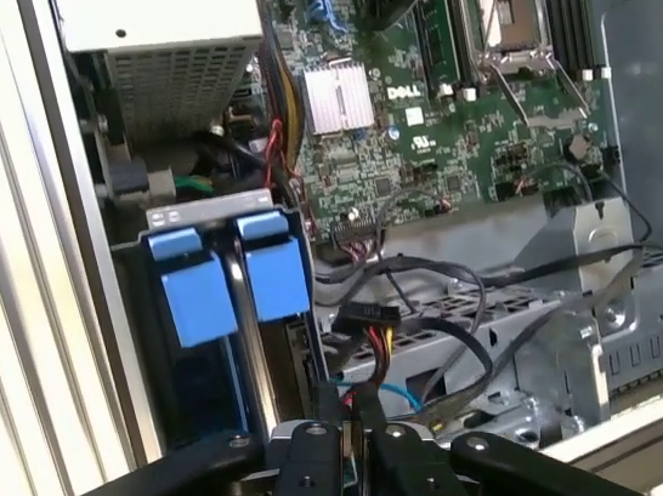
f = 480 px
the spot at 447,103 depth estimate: 36.1cm
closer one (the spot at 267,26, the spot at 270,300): the spot at 270,300
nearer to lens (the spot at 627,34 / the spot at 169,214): the spot at 169,214
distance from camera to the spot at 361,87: 32.9cm
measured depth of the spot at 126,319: 14.6cm
